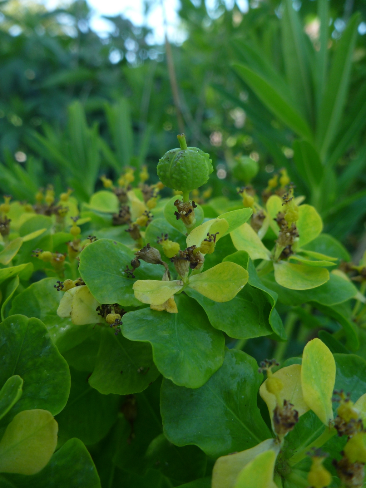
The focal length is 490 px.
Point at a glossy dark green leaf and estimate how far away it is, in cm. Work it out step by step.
Position in the image: (217, 409)
Edge pixels: (164, 433), (262, 379)
Span in the image = √((262 - 164)² + (433 - 379)²) = 112 px
Actual span ≈ 1.2 cm
Distance from the camera = focal length × actual span / span in the image = 490 × 1.2 / 112 = 5.2 cm
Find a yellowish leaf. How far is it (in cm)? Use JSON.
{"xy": [318, 378], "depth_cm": 4.9}
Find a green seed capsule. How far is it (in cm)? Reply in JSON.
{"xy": [184, 167], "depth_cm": 5.3}
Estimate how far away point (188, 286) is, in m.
0.055
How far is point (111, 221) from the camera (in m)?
0.079
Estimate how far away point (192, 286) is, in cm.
5.4
